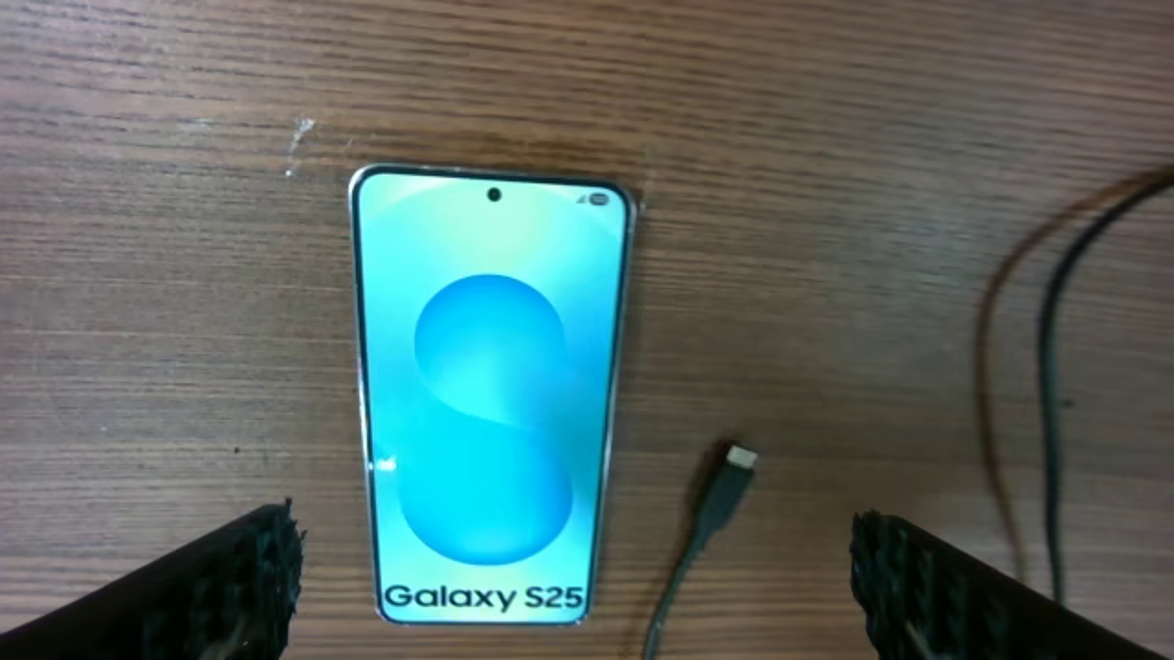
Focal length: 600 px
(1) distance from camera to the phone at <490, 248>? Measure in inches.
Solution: 5.9 inches
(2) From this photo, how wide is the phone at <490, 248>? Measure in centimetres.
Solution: 7.0 centimetres
